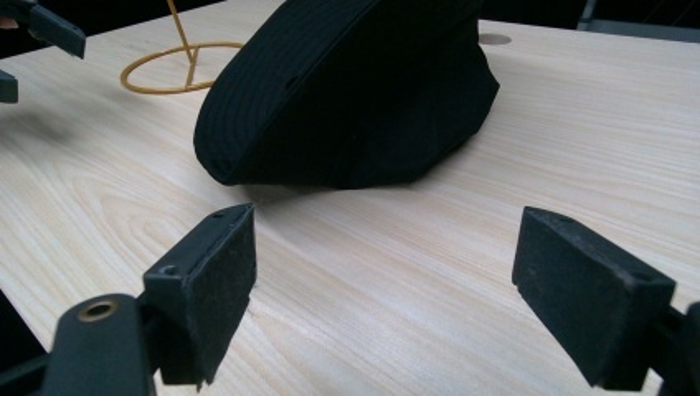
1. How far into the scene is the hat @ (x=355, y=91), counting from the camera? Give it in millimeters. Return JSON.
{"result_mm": 200}
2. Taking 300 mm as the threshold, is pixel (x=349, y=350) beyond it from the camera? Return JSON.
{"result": false}
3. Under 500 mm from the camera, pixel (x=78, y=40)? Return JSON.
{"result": true}
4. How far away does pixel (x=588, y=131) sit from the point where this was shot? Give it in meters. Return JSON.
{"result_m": 0.271}
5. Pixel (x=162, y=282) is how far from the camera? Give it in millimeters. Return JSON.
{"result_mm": 63}
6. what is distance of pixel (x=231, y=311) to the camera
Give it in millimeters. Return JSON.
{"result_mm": 81}
